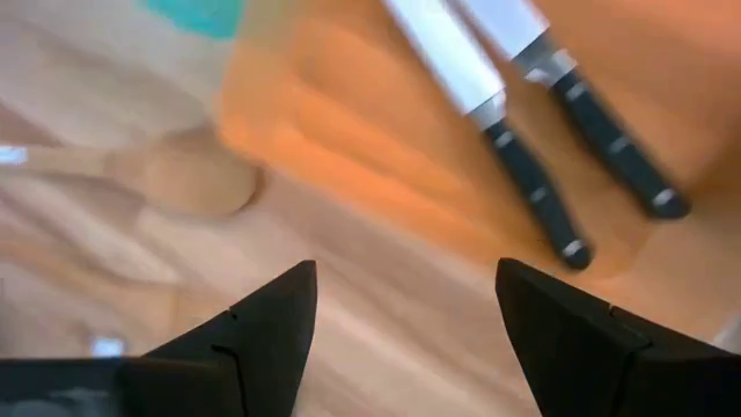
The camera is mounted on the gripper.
Longest side of the black handle seen at (657, 195) — how long? In inches, please. 3.9 inches.
Which object, the utensil handle seen at (35, 160) or the steel knife seen at (448, 51), has more distance to the camera? The utensil handle, I'd say.
